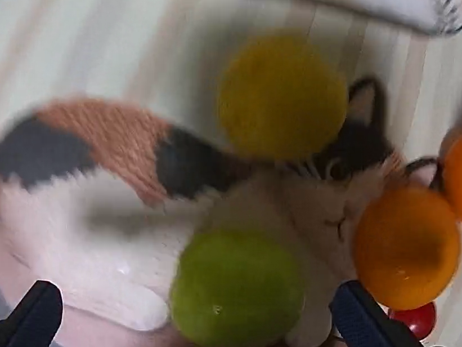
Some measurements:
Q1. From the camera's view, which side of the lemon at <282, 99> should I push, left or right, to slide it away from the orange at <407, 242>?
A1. right

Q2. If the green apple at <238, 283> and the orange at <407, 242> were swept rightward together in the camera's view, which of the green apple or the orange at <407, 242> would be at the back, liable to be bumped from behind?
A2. the green apple

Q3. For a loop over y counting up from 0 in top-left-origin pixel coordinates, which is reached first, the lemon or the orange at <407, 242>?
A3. the lemon

